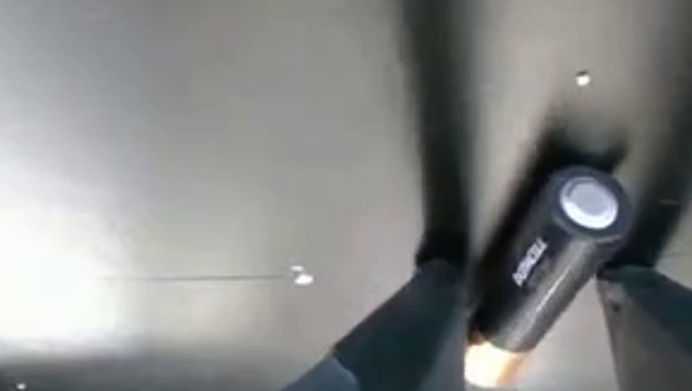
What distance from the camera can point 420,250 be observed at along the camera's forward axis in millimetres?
107

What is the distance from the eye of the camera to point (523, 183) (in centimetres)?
9.0

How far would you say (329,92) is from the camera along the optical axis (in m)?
0.080

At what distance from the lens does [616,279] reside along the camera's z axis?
0.092m

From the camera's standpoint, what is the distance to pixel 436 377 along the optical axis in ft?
0.235

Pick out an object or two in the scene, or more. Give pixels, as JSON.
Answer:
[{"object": "dark battery", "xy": [547, 257]}]

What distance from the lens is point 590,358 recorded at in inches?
4.95
